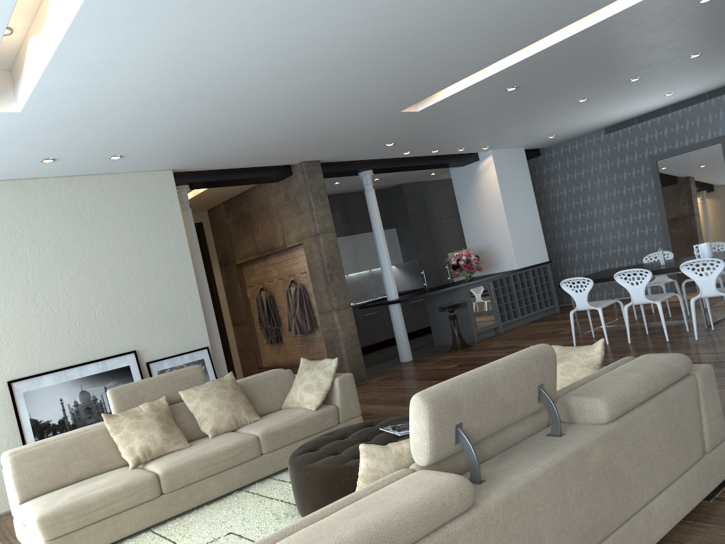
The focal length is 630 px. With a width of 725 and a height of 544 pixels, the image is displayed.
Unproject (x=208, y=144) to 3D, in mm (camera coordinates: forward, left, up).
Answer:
(6292, 1543, 1273)

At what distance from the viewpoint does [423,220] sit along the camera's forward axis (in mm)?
12533

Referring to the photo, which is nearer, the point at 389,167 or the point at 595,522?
the point at 595,522

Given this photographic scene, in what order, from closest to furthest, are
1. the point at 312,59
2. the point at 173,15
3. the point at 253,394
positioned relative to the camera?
the point at 173,15, the point at 312,59, the point at 253,394

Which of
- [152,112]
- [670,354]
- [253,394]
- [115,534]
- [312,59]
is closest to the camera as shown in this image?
[670,354]

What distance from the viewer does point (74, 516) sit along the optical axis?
392cm

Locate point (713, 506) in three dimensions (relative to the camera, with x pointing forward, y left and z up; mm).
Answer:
(2886, -1612, -1079)

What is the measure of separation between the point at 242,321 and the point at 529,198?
537cm

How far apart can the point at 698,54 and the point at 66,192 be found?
22.8 feet

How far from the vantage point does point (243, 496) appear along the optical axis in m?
4.52

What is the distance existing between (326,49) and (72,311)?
3664 millimetres

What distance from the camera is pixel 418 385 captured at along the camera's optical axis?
23.9ft

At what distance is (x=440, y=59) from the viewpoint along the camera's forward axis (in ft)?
17.1

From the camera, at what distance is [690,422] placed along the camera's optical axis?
2.89 meters

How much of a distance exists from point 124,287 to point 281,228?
2741 millimetres

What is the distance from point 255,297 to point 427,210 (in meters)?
4.41

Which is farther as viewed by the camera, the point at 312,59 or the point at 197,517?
the point at 312,59

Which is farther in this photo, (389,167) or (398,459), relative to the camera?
(389,167)

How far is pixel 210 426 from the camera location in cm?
496

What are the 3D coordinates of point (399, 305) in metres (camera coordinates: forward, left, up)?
(9.35, -0.55, -0.50)

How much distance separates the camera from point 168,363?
6639 millimetres

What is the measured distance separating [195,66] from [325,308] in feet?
14.8

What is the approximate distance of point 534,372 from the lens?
2499 millimetres
